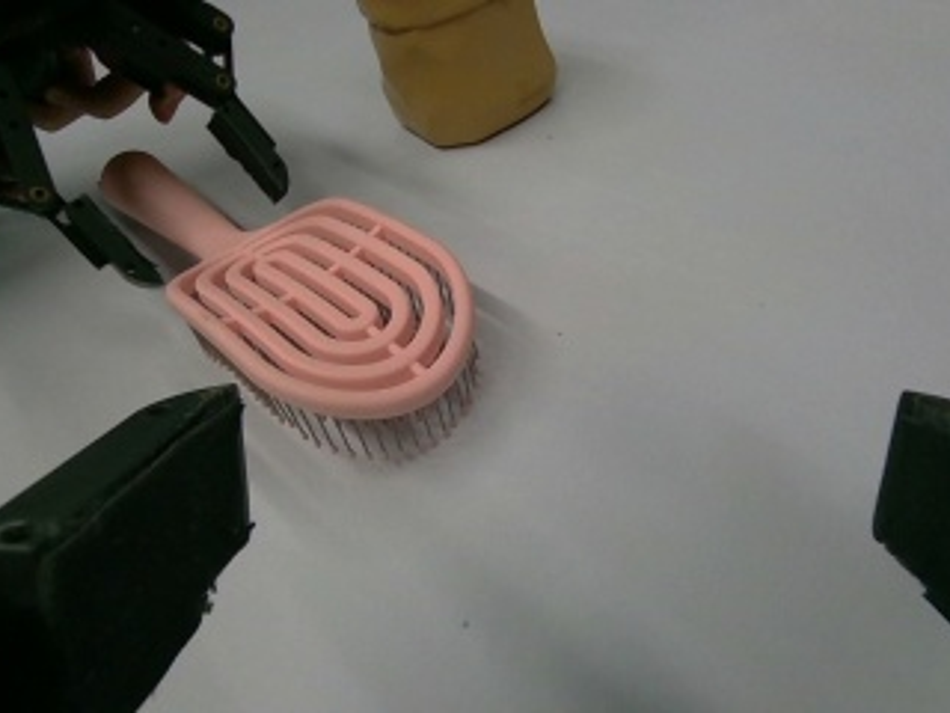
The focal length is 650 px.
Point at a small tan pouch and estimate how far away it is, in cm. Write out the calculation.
Location: (467, 63)
Opposite edges: (384, 74), (553, 74)
Apparent size = 553 − 384 = 169 px
Actual size ≈ 8.0 cm
Distance = focal length × actual size / apparent size = 650 × 8.0 / 169 = 30.8 cm
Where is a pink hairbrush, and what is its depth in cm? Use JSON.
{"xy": [322, 301], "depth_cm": 19.9}
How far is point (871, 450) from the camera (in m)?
0.165
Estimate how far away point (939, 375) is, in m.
0.175
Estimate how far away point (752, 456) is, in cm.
17.1
